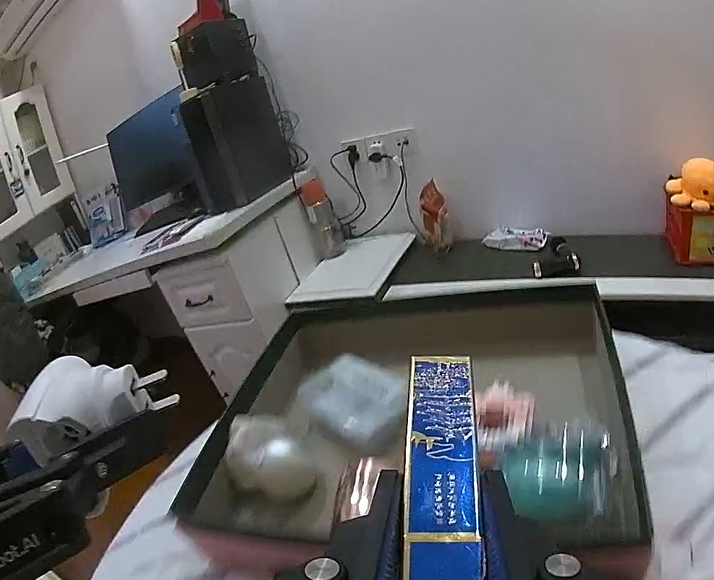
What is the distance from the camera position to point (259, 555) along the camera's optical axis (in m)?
0.225

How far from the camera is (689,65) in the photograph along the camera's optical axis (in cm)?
86.3

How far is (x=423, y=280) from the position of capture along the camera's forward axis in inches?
48.17

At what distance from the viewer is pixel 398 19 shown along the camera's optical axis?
44.74 inches

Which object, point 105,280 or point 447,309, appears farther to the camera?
point 105,280

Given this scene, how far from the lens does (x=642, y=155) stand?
1.051 metres

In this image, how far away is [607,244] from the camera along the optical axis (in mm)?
1130

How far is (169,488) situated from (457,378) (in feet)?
1.065

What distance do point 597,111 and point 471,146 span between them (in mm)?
387

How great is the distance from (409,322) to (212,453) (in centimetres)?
20.1

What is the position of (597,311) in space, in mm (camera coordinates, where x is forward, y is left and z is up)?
(312, -185, -11)

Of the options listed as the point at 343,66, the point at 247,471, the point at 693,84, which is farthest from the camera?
the point at 343,66

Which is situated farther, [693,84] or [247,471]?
[693,84]

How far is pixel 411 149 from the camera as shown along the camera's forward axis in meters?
1.332

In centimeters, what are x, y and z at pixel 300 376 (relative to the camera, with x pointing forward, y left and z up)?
(41.8, 5.5, -8.0)

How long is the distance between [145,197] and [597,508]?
1819 millimetres

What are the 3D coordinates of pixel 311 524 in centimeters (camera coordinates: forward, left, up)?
(26.6, 3.5, -15.2)

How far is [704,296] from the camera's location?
31.94 inches

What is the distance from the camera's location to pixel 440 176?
1.342m

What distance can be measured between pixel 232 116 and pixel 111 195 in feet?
3.625

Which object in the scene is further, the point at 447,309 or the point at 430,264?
the point at 430,264

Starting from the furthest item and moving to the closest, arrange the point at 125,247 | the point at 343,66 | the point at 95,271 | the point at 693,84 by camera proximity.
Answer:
the point at 125,247
the point at 95,271
the point at 343,66
the point at 693,84

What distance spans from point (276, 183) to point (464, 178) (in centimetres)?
57.3
